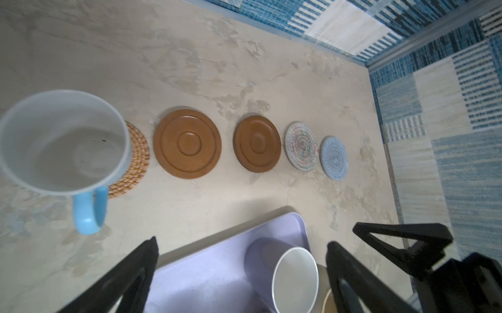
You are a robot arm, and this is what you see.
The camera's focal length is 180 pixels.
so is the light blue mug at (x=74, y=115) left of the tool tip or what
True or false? True
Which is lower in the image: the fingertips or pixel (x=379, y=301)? Pixel (x=379, y=301)
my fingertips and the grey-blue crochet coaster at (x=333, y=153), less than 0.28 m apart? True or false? False
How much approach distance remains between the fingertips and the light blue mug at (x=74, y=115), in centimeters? 11.7 cm
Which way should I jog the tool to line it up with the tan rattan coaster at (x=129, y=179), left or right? Left
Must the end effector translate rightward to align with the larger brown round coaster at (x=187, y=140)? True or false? False
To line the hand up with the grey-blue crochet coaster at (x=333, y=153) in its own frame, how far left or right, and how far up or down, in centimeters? Right: 24.8 cm and down: 12.4 cm
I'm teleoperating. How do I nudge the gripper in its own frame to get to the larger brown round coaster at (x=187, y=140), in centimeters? Left: 8.5 cm, down: 2.8 cm and forward: 20.7 cm
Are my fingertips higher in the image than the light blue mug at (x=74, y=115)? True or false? False
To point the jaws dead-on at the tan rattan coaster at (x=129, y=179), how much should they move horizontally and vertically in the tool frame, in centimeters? Left: 15.4 cm and down: 5.7 cm
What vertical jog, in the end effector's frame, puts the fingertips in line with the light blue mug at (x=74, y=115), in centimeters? Up: 3.7 cm
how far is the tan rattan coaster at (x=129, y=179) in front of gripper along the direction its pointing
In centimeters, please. 14.5 cm
